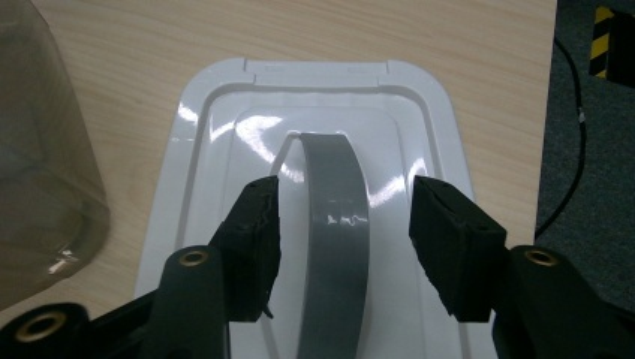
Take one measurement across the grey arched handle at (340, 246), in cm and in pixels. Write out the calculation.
Actual span ≈ 2.3 cm
Edges: (310, 246), (369, 246)
Span in the image = 369 − 310 = 59 px
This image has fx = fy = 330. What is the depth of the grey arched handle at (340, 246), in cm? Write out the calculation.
Distance = focal length × actual span ÷ span in the image = 330 × 2.3 ÷ 59 = 12.9 cm
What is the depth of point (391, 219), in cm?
17.7
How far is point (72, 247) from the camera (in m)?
0.169
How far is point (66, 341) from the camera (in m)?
0.050
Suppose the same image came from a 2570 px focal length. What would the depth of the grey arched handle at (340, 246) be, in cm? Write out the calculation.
Distance = focal length × actual span ÷ span in the image = 2570 × 2.3 ÷ 59 = 100.2 cm
